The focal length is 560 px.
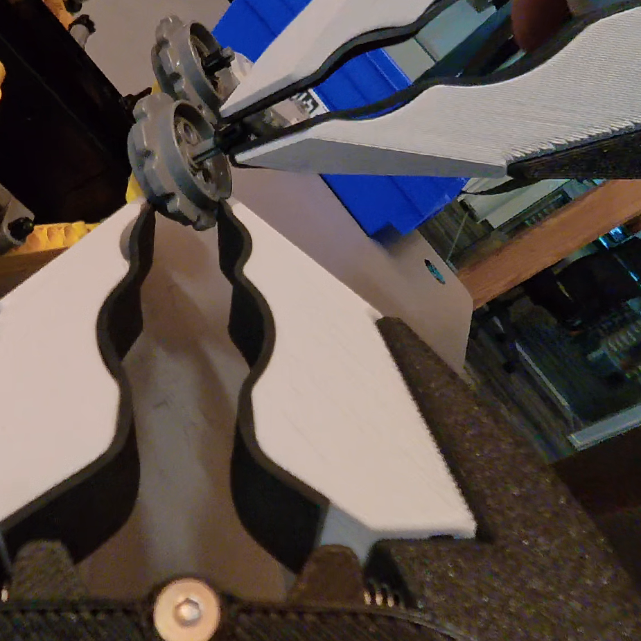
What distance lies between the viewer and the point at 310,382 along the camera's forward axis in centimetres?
8.5

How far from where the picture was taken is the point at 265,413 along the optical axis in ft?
0.260

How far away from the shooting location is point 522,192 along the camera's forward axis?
5010 millimetres

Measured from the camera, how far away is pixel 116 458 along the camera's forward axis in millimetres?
69

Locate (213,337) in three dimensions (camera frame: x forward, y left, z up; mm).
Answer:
(259, 53, -7)

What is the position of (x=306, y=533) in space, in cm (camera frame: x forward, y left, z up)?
(7.4, 0.3, -2.6)

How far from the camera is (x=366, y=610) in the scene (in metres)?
0.058

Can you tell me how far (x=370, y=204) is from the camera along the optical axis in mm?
540

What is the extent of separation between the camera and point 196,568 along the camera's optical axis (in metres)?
0.184

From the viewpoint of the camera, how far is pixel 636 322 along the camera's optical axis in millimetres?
4968

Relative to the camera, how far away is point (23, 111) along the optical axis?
137 millimetres
